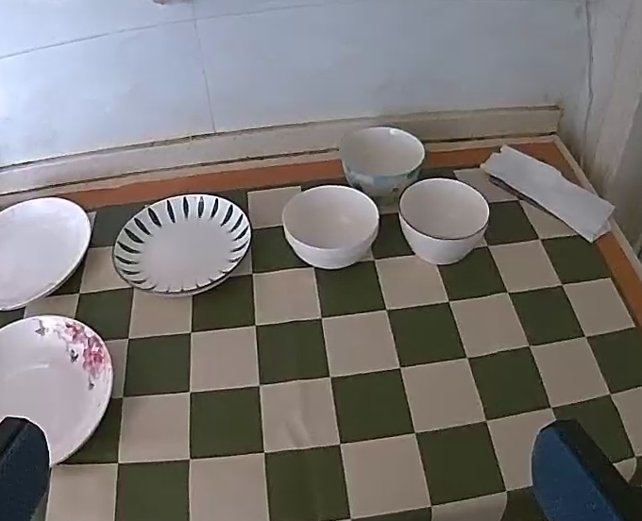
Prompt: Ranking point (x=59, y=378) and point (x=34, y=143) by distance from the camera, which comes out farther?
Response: Point (x=34, y=143).

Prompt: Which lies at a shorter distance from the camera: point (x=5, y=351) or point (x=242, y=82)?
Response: Point (x=5, y=351).

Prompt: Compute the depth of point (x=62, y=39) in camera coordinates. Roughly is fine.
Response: Approximately 69 centimeters.

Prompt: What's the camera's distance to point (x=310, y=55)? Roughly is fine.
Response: Approximately 77 centimeters.

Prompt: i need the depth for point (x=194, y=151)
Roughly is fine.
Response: Approximately 85 centimeters.

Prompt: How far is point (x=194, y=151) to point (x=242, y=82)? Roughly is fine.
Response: Approximately 13 centimeters.

